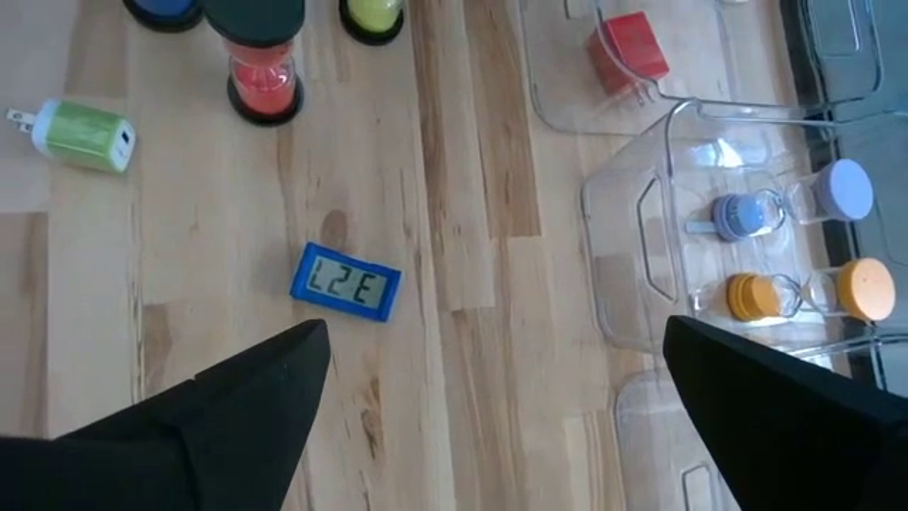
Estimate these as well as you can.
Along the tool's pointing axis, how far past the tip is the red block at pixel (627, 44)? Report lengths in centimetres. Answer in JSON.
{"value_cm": 31.0}
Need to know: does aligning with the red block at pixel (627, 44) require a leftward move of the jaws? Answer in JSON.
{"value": false}
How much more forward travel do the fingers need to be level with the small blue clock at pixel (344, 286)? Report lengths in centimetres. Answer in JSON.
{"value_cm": 17.0}
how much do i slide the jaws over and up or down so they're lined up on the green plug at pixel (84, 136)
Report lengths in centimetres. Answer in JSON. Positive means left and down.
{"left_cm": 21.3, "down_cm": -3.0}
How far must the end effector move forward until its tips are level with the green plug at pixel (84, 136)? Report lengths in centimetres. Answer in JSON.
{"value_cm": 15.3}
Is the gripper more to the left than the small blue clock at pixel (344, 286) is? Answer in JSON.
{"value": false}
